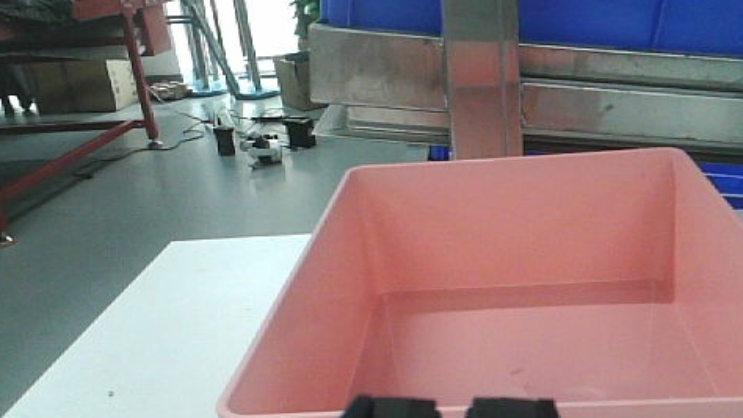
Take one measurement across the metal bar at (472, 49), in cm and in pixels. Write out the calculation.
Physical size ≈ 6.1 cm
Edges: (446, 51), (517, 48)
Size in the image = √((517 − 446)² + (51 − 48)²) = 71 px
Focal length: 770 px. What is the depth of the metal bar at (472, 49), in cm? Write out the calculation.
Depth = focal length × physical size ÷ size in the image = 770 × 6.1 ÷ 71 = 66.2 cm
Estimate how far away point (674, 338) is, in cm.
49.4
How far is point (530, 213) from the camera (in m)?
0.54
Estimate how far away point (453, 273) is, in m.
0.58
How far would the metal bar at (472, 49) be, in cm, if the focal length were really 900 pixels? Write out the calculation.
Depth = focal length × physical size ÷ size in the image = 900 × 6.1 ÷ 71 = 77.3 cm
